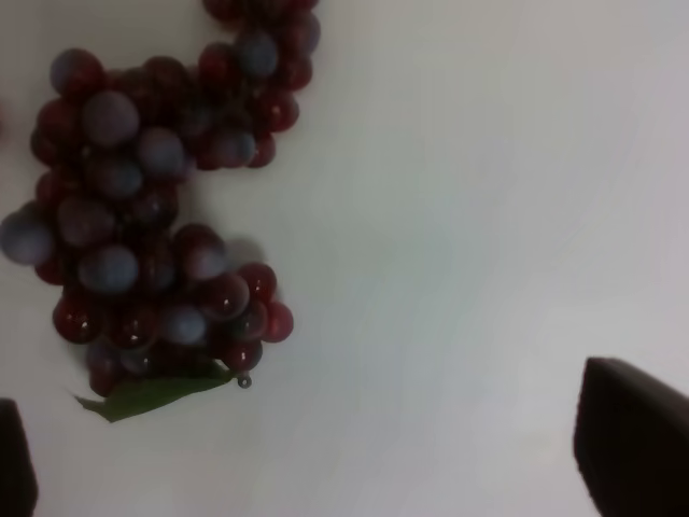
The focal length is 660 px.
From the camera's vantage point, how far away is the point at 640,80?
28.3 cm

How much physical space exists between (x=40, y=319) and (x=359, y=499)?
6.82 inches

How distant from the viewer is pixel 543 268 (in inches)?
11.85

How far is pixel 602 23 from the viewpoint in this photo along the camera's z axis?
27.8cm

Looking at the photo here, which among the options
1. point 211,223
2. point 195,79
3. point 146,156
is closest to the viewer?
point 146,156

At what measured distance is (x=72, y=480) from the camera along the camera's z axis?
32.5cm

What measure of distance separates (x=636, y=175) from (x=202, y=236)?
188 millimetres

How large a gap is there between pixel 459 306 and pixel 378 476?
0.093m

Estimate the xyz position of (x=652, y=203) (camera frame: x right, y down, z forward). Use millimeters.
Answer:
(133, -31, 294)

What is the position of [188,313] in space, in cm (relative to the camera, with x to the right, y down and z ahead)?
(-6.1, 1.6, 24.8)

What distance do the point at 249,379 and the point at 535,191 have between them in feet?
0.514

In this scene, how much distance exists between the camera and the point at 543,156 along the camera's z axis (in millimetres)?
290

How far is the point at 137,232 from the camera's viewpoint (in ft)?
0.784

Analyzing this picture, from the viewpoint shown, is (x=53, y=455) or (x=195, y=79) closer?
(x=195, y=79)

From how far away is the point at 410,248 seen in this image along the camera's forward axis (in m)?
0.299

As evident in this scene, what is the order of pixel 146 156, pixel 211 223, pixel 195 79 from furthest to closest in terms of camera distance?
pixel 211 223, pixel 195 79, pixel 146 156

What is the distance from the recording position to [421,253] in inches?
11.79

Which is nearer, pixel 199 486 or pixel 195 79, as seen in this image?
pixel 195 79

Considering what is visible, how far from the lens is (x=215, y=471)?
0.323m

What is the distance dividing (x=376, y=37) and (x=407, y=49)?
1.4 centimetres

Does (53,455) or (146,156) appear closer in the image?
(146,156)

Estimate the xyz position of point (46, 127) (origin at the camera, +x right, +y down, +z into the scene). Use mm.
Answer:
(-107, -51, 234)
